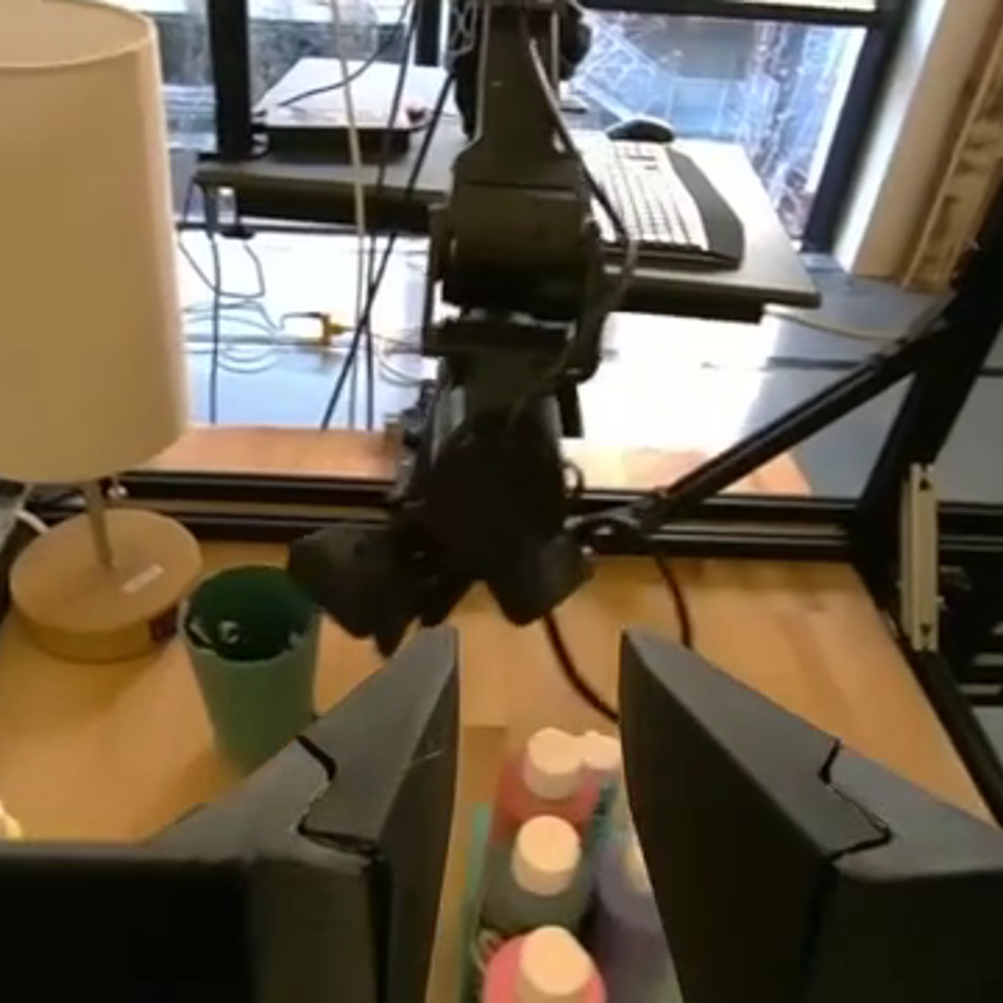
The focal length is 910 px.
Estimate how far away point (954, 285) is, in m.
0.654
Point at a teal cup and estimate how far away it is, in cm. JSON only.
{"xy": [249, 614], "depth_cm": 57.7}
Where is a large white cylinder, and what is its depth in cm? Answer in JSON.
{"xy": [1, 93], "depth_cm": 41.0}
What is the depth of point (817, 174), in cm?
347.2
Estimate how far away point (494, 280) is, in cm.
40.7
